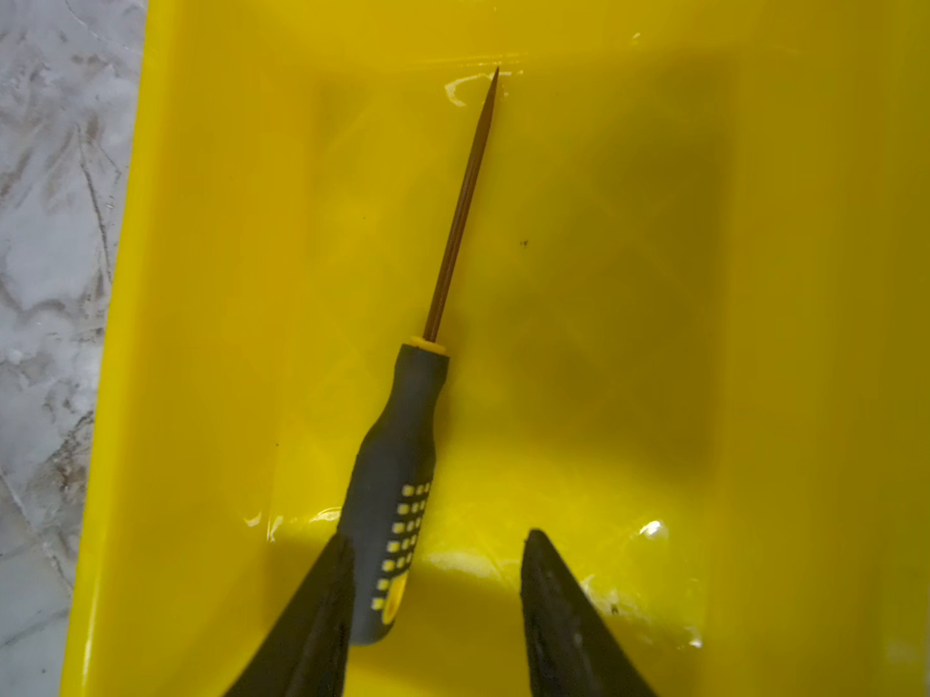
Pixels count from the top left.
<question>how much left or right till im lined up with the screwdriver at (393,468)</question>
<answer>1.6 cm left</answer>
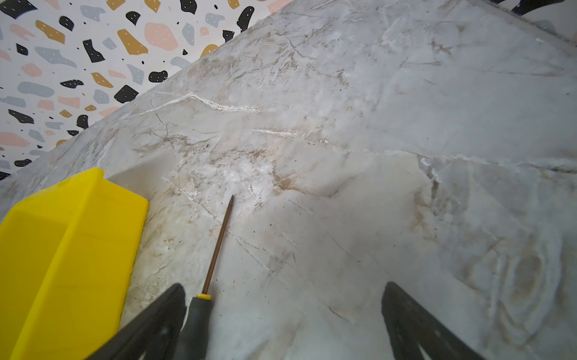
<question>how much left or right till im lined up with the screwdriver at (193,339)</question>
<answer>7.7 cm left</answer>
